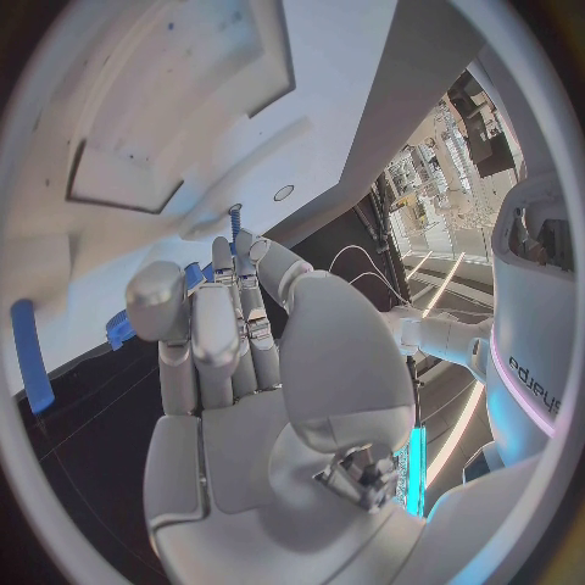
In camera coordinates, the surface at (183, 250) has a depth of thirteen centimetres.
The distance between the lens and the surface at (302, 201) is twenty-two centimetres.
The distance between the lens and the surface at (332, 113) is eight centimetres.
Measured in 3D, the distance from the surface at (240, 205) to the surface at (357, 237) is sixty-four centimetres.
